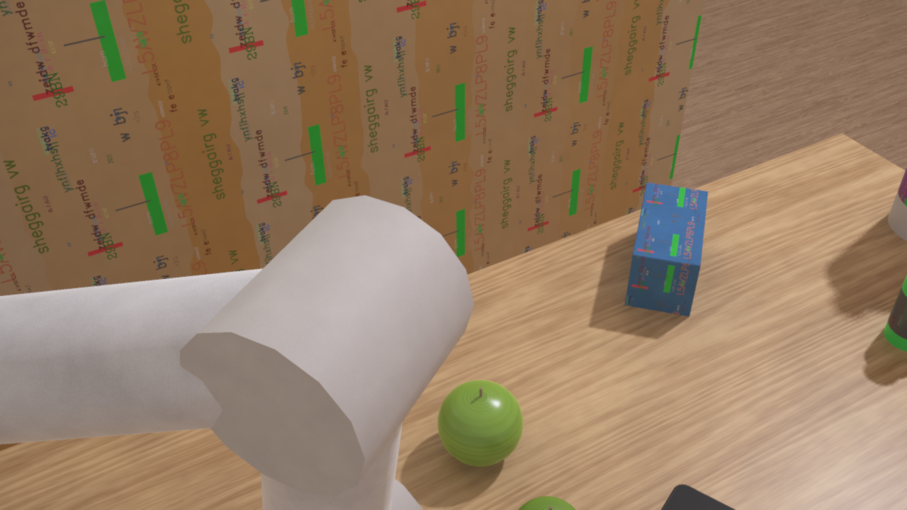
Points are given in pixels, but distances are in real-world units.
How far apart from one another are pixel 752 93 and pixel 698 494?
2681 millimetres

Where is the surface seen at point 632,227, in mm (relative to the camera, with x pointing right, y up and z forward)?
(213, 33, 1063)

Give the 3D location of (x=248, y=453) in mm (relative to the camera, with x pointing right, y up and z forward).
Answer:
(-100, -97, 435)

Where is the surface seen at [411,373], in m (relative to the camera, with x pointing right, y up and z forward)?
(-0.020, -0.055, 0.414)

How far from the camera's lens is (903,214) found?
103.0 centimetres

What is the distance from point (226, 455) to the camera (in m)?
0.810

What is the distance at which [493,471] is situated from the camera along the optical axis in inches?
31.24

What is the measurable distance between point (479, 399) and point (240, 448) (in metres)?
0.356

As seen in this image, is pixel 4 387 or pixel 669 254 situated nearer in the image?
pixel 4 387

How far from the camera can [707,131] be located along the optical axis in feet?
9.816

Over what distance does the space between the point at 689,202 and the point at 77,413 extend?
71.8cm

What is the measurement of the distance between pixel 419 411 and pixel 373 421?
1.522 ft

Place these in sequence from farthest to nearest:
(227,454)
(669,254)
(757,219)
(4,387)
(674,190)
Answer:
(757,219), (674,190), (669,254), (227,454), (4,387)

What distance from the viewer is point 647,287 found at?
3.061 ft

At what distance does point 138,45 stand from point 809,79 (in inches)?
111.66

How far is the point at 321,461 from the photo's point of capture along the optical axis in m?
0.406

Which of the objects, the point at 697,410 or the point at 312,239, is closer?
the point at 312,239

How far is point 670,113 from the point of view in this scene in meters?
1.497

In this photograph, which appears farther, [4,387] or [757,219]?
[757,219]

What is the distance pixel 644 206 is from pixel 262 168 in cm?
49.4

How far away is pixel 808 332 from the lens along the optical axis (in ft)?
3.031

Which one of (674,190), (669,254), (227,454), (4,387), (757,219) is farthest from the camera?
(757,219)

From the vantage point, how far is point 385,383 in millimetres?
395
